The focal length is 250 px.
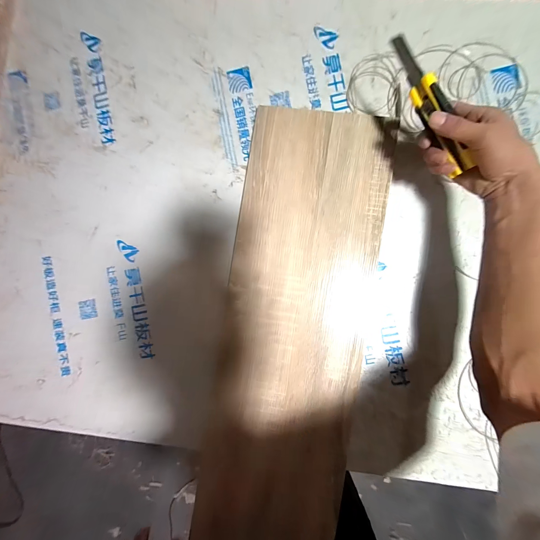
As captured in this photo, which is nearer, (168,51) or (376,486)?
(168,51)

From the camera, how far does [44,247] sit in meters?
0.464

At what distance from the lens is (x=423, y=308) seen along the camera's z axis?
40.9cm

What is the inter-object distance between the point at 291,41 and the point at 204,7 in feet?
0.548

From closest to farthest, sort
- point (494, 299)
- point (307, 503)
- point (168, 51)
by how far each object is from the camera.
point (494, 299)
point (307, 503)
point (168, 51)

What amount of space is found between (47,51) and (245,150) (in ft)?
1.397

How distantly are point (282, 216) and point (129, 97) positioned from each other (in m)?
0.359

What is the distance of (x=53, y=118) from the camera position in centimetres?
46.7

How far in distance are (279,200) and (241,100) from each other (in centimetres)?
19.4

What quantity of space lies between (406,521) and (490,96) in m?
1.632

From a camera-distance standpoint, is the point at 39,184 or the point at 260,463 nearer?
the point at 260,463

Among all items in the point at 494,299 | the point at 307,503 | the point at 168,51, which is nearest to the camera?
the point at 494,299

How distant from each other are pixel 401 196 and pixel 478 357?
0.843ft

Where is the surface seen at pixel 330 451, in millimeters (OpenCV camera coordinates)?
(97, 292, 400)

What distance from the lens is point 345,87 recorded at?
1.377 ft

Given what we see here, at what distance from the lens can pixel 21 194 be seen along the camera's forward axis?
1.528 feet

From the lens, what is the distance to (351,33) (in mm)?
415

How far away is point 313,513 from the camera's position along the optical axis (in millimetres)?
397

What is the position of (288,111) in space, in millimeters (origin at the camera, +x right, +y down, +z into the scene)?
(31, -265, 416)

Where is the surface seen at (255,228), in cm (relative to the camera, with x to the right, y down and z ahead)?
(-2.5, -7.1, 42.0)

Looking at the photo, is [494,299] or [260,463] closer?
[494,299]

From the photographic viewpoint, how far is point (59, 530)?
1.248 m

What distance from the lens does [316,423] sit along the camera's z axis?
405mm
